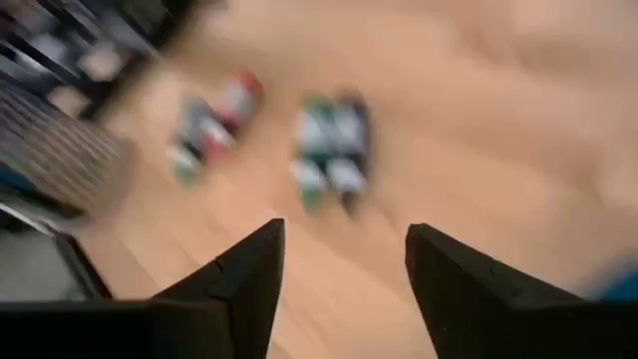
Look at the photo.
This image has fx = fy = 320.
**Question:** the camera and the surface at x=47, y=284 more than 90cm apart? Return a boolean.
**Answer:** false

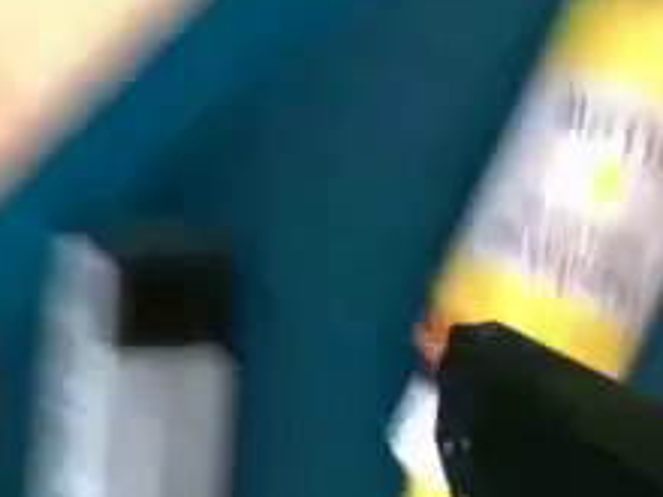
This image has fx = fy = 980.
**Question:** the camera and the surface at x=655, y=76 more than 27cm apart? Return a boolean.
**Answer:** false

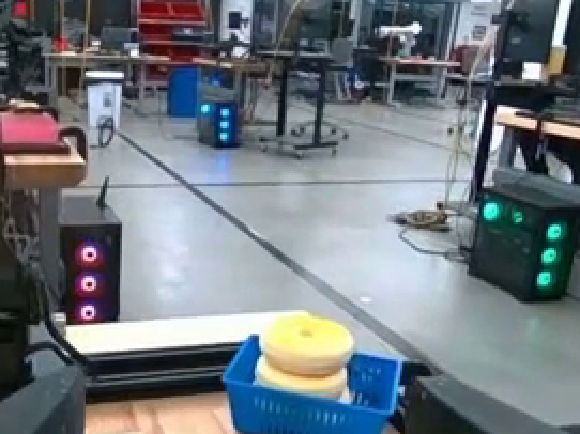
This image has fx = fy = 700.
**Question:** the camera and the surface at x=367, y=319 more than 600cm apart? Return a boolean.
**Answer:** false

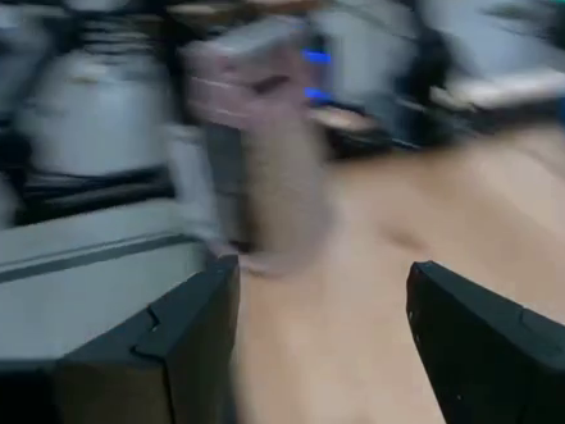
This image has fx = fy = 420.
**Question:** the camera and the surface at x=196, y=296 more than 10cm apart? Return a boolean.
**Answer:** false

